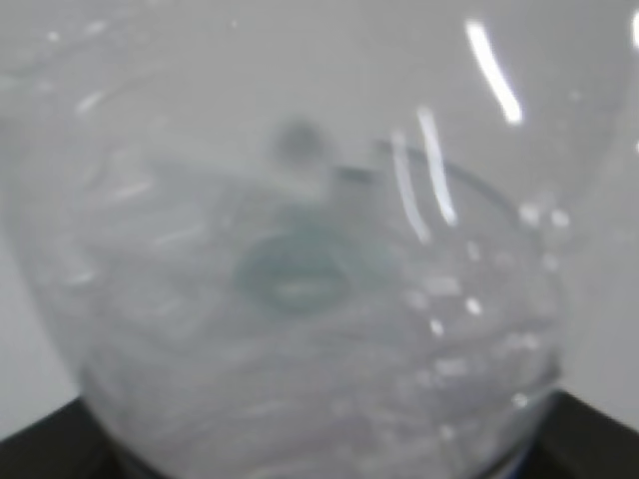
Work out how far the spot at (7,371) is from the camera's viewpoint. 0.309 metres
